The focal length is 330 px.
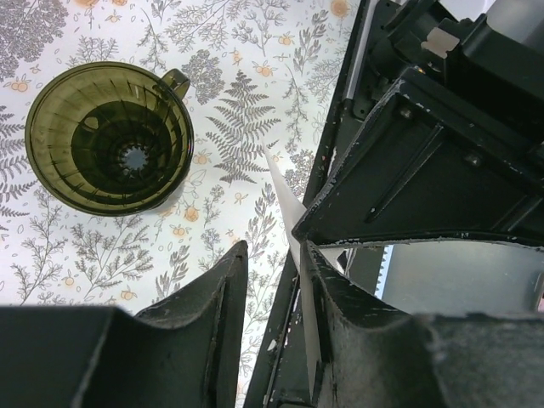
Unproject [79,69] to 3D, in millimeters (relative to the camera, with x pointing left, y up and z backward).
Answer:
(132, 90, -220)

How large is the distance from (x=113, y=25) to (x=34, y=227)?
0.270m

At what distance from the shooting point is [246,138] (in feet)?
1.497

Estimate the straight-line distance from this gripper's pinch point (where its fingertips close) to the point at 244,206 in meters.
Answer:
0.304

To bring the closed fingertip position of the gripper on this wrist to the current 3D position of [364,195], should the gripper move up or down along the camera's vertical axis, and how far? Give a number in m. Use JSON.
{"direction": "up", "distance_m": 0.023}

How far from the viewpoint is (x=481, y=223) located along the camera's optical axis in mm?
121

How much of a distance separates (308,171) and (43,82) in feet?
1.156

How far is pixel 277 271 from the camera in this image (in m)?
0.456

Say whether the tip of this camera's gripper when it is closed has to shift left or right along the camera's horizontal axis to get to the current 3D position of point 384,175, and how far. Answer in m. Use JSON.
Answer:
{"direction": "right", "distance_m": 0.046}

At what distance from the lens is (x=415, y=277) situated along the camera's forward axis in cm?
50.1

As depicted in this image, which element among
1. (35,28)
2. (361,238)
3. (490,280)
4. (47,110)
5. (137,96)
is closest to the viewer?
(361,238)

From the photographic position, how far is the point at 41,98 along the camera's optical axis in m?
0.215

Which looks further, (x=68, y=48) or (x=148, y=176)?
(x=68, y=48)

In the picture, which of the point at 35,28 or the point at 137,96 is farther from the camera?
the point at 35,28

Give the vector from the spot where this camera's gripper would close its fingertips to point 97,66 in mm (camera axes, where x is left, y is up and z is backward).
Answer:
(120, 113, -74)

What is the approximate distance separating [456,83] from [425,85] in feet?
0.035

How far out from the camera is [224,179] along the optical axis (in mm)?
446

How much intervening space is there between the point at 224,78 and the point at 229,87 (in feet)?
0.042

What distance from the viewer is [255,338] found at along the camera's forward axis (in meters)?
0.443

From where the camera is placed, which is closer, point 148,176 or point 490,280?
point 148,176

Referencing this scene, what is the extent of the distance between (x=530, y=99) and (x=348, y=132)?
0.403 metres

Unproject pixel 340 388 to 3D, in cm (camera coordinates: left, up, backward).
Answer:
(-1.3, -3.6, -6.6)

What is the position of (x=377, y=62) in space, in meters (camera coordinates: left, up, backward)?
(-0.148, 0.210, -0.487)

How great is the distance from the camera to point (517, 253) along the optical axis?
0.547 meters

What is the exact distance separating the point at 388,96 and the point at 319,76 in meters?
0.393

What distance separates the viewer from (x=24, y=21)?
1.310ft

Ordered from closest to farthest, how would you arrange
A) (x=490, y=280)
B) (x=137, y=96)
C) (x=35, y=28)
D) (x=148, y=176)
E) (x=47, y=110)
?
(x=47, y=110), (x=137, y=96), (x=148, y=176), (x=35, y=28), (x=490, y=280)
